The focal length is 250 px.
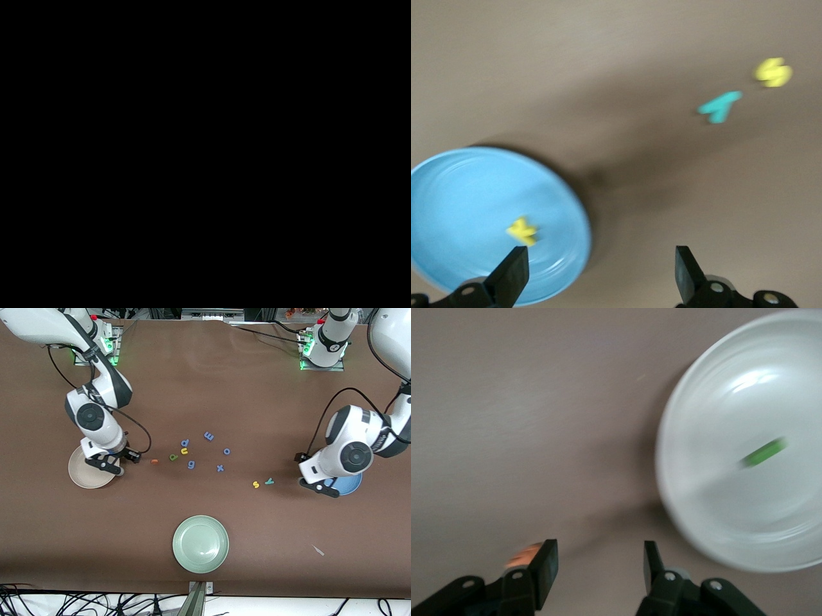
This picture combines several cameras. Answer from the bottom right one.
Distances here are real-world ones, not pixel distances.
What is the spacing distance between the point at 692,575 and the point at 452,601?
19.7 cm

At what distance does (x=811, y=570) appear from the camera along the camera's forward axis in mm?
231

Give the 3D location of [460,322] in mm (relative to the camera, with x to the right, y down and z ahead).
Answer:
(-127, -113, 198)

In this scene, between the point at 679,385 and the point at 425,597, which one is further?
the point at 425,597

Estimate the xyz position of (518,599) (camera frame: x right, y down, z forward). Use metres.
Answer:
(-0.038, 0.052, 0.093)

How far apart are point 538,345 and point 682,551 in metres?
0.217

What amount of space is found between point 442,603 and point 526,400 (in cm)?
15.5

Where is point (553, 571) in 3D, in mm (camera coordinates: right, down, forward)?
(-39, 66, 150)

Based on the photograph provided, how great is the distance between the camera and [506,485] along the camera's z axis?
0.715 feet

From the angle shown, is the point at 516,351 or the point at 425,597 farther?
the point at 425,597

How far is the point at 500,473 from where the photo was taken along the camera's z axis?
21.6 centimetres

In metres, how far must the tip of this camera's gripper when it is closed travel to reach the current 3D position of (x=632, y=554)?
0.072

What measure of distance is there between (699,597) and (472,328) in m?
0.244

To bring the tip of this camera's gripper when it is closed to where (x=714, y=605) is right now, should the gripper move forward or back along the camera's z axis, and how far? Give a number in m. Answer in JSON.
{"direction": "back", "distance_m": 0.067}

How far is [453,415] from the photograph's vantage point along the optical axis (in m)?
0.209

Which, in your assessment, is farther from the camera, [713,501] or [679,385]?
[713,501]

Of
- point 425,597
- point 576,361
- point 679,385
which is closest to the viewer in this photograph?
point 679,385

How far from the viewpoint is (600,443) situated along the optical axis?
0.698 feet

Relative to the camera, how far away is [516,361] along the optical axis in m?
0.203

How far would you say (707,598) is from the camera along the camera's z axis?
0.101 metres

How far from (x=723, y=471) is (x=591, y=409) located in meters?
0.123

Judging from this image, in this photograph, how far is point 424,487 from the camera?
0.218 meters

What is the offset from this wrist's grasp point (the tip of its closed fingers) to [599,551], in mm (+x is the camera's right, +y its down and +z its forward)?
(-6, 21, 64)

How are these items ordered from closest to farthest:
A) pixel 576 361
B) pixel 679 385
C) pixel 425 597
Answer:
pixel 679 385, pixel 576 361, pixel 425 597

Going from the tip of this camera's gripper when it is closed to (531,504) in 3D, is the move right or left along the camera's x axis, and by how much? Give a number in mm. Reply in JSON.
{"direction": "left", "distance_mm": 66}

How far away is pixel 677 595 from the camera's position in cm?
10.1

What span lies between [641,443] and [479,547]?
17.5 centimetres
